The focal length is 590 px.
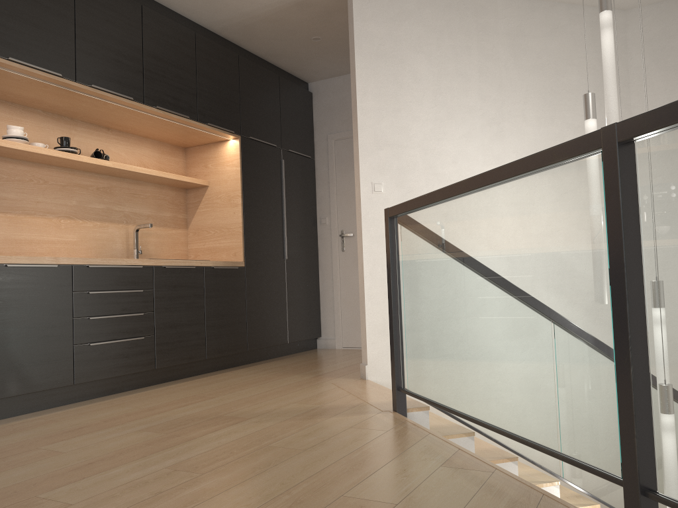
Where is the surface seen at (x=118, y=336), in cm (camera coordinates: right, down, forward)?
(-138, 51, 366)

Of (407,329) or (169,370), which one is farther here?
(169,370)

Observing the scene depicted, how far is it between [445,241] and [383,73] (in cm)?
203

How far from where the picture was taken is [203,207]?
16.5 feet

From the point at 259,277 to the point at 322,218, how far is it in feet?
3.82

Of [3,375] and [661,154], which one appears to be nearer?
[661,154]

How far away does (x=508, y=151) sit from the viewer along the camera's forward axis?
4.24m

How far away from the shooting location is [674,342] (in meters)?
1.31

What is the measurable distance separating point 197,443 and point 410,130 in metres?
2.53

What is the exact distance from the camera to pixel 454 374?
7.60ft

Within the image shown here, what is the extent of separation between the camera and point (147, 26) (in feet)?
13.2

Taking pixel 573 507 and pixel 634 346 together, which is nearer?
pixel 634 346

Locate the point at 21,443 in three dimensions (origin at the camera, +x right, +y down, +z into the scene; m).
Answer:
(-1.37, 0.82, 2.53)

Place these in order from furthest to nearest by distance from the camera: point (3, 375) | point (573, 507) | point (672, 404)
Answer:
point (3, 375)
point (573, 507)
point (672, 404)

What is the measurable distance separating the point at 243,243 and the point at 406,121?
1.70 metres

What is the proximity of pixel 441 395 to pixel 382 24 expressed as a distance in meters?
2.69

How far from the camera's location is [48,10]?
337 cm

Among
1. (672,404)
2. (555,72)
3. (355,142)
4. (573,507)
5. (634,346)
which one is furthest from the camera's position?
(555,72)

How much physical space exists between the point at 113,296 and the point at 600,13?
10.4 feet

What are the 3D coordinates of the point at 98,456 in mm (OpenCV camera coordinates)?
(-935, 788, 2281)

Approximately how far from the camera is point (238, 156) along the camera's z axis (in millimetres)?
4864

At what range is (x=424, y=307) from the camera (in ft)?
8.43

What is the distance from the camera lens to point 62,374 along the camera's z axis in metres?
3.31
